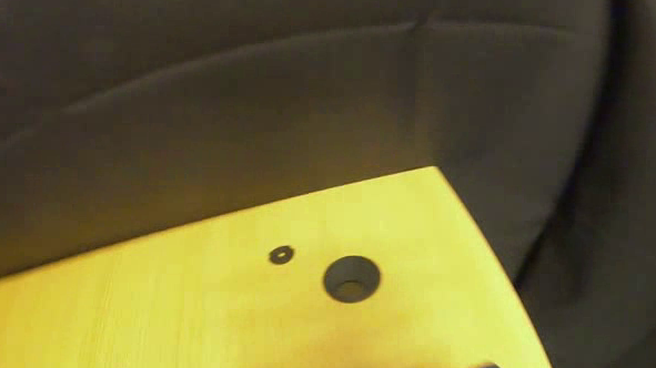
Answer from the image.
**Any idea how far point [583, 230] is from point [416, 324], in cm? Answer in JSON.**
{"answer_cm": 41.1}

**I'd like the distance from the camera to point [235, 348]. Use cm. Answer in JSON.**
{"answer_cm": 26.1}

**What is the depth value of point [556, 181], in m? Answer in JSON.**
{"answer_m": 0.471}

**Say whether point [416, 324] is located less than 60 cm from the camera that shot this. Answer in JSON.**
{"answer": true}

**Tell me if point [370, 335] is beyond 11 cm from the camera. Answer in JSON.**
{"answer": true}

